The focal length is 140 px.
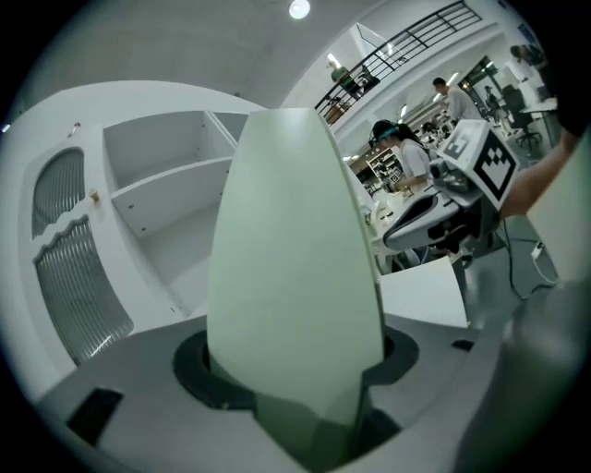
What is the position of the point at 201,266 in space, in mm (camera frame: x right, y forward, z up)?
(-341, 428, -112)

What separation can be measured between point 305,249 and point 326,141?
0.309 ft

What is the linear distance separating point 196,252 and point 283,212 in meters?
0.509

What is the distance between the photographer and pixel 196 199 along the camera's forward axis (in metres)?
0.421

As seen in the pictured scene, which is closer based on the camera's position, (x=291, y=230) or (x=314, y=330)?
(x=314, y=330)

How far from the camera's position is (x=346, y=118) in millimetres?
2773

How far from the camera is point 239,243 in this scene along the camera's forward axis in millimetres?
72

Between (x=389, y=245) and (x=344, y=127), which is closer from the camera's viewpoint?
(x=389, y=245)

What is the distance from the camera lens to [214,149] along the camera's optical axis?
46.3 cm

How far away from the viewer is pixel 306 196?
3.23 inches

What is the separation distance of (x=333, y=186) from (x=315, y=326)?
0.079 m

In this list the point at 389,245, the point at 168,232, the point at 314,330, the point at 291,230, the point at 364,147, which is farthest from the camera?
the point at 364,147

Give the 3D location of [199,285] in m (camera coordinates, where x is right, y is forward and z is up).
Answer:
(-0.337, 0.399, -0.174)

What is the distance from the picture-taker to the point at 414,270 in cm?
57.1

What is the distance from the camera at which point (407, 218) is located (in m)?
0.171

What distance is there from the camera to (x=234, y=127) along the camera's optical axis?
1.888ft

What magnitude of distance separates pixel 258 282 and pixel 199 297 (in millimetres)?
487

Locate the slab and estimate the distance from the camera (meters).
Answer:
(295, 259), 0.067 meters
